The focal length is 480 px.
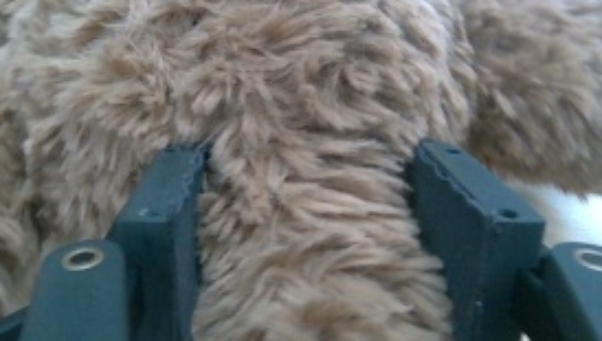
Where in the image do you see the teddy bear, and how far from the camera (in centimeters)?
[242, 38], 9.7 centimeters

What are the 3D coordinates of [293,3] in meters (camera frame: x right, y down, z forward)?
(-0.002, -0.035, 0.099)

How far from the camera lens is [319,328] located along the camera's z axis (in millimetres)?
79

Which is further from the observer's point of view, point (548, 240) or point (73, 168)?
point (548, 240)

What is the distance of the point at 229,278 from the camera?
85 millimetres

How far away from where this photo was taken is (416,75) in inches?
3.92

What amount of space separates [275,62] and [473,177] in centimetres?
4.3

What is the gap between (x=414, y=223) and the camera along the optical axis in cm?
9.4

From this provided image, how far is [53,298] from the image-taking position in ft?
0.196

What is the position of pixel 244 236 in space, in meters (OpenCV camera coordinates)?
(-0.010, 0.012, 0.087)

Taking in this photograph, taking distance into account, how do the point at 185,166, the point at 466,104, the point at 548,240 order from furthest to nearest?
the point at 548,240
the point at 466,104
the point at 185,166

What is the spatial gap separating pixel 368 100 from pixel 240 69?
0.027 metres

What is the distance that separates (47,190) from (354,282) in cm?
7.6

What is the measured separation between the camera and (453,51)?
5.06 inches

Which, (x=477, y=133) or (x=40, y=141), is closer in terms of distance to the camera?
(x=40, y=141)

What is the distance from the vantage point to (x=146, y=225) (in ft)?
0.232

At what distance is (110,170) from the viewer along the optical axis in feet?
0.326

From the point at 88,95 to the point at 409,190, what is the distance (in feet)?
0.228
